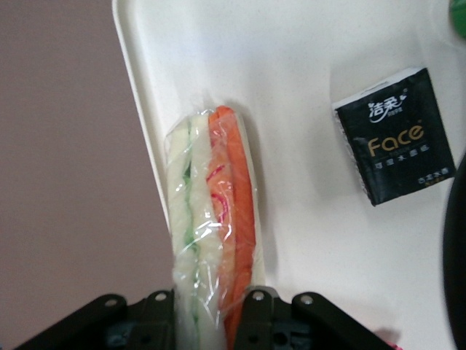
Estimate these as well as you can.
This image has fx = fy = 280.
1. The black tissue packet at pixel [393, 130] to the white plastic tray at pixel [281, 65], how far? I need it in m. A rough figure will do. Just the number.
0.08
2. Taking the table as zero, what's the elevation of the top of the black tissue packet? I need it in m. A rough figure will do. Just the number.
0.03
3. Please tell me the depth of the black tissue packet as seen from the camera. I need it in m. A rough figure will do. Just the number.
0.17
